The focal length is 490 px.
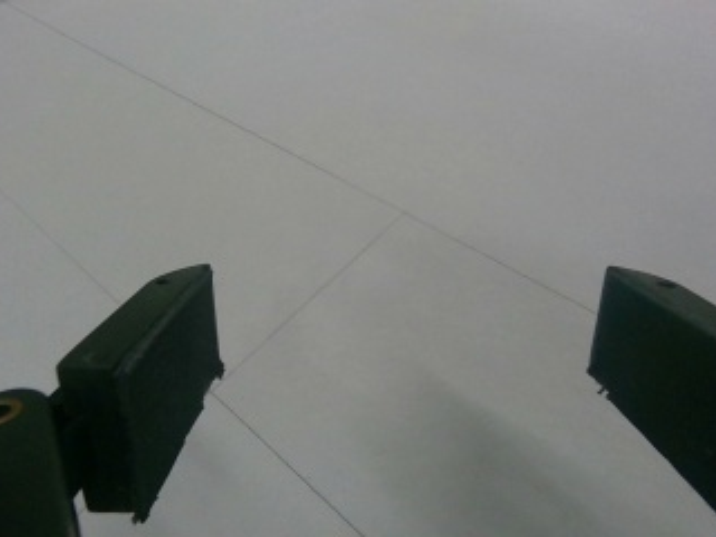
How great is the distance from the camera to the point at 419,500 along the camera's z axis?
0.393 ft

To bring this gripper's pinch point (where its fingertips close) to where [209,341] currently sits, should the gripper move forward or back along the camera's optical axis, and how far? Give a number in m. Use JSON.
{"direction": "back", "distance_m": 0.021}

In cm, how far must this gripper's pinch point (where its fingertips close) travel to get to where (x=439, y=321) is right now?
4.4

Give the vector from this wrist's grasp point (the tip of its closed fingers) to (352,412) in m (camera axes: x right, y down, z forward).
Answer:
(-0.011, 0.034, 0.023)

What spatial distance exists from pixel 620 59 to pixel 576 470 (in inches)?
8.39

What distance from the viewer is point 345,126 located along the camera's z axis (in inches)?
8.68

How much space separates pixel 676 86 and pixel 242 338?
0.226 m

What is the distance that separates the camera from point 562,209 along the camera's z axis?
17.9 cm

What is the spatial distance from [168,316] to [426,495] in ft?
0.265

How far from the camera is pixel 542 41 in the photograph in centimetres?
25.9

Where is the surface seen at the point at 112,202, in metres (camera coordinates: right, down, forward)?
(-0.100, -0.027, 0.197)

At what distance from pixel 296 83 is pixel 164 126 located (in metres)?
0.068

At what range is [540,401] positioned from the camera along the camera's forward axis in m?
0.134

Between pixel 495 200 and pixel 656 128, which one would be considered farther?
pixel 656 128

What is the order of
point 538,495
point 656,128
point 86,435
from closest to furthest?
point 86,435 → point 538,495 → point 656,128

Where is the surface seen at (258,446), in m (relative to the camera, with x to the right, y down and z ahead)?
(-0.027, 0.048, 0.131)

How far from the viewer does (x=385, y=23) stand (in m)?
0.283

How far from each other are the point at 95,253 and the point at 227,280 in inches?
2.15

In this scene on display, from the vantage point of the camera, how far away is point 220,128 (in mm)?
226

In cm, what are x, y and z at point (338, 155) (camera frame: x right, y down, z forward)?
(-0.8, -4.8, 20.8)

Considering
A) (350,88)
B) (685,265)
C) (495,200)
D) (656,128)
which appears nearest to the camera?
(685,265)

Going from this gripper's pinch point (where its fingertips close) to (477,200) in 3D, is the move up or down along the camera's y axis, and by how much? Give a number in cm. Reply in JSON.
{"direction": "up", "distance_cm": 3.2}

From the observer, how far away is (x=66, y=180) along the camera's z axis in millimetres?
208

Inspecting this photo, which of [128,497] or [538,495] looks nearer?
[128,497]

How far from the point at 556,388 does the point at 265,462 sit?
0.082 metres

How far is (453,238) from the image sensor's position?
0.174 m

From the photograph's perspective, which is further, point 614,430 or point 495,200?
point 495,200
